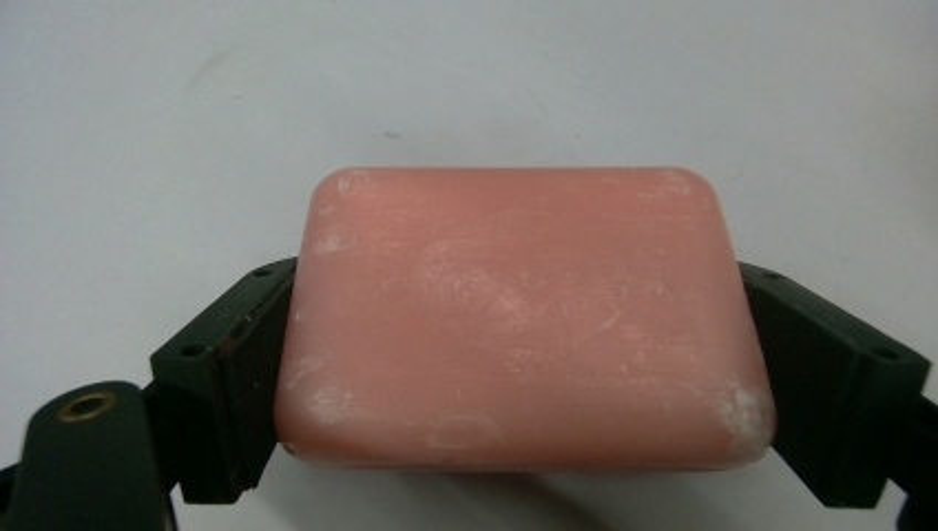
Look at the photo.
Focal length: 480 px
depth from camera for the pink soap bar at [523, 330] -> 73 millimeters
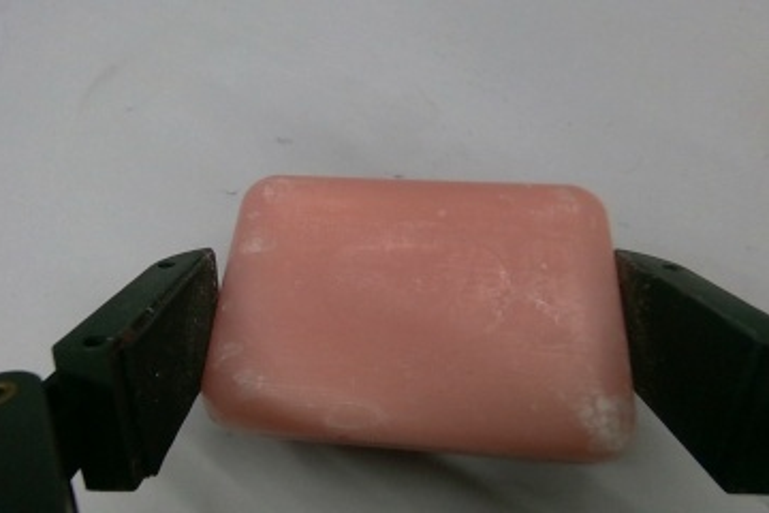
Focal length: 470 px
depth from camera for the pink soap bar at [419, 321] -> 74 millimeters
